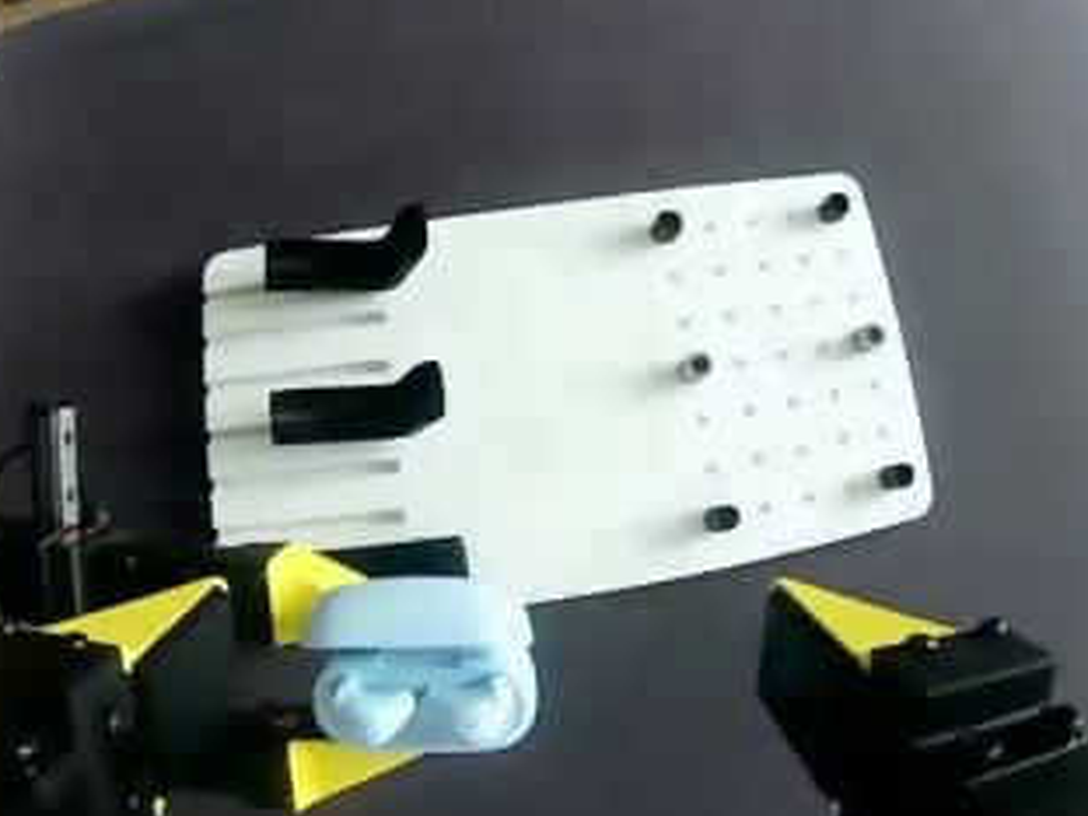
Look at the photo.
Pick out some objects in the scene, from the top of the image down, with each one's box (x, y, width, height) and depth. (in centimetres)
1. white pegboard: [203, 175, 731, 427], 29.1 cm
2. black plastic elbow part: [266, 203, 164, 91], 27.9 cm
3. black plastic elbow part: [269, 361, 179, 84], 26.6 cm

